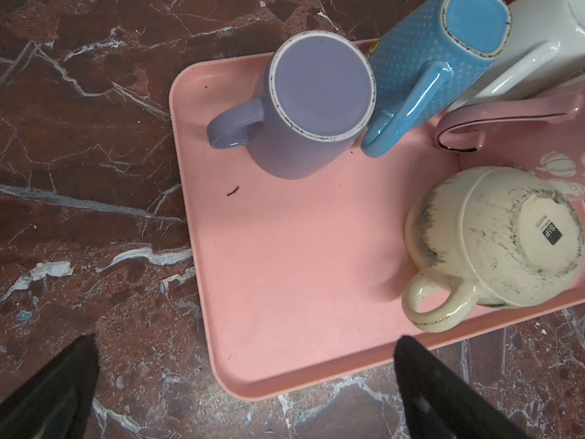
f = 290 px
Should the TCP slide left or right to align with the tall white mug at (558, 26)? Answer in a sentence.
To bring the tool in line with the tall white mug at (558, 26), nudge it right.
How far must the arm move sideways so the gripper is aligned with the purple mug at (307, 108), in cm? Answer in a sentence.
Lining my fingers up with the purple mug at (307, 108) takes a sideways move of 4.0cm right.
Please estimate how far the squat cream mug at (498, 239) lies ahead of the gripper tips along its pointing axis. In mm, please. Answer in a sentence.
Depth-wise, along the approach, the squat cream mug at (498, 239) lies in front of the fingers by 95mm.
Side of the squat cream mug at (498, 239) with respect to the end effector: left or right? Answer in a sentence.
Compared with the jaws, the squat cream mug at (498, 239) is off to the right.
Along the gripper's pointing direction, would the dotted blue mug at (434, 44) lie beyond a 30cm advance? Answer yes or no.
no
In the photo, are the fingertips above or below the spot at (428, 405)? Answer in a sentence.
In the photo, the fingertips are above the spot at (428, 405).
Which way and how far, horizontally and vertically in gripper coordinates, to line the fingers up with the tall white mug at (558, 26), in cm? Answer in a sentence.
The sideways and vertical offset from the gripper's axis to the tall white mug at (558, 26) is 22.6cm right and 9.0cm up.
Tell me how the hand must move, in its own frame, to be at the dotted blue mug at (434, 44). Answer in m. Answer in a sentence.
Using the gripper's own axes, the move from the fingertips to the dotted blue mug at (434, 44) is 0.126m right, 0.080m up and 0.151m forward.
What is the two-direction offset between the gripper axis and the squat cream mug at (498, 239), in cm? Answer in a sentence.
The sideways and vertical offset from the gripper's axis to the squat cream mug at (498, 239) is 16.6cm right and 2.7cm down.
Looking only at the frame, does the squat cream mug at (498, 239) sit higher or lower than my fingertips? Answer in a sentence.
The squat cream mug at (498, 239) is higher in the frame.
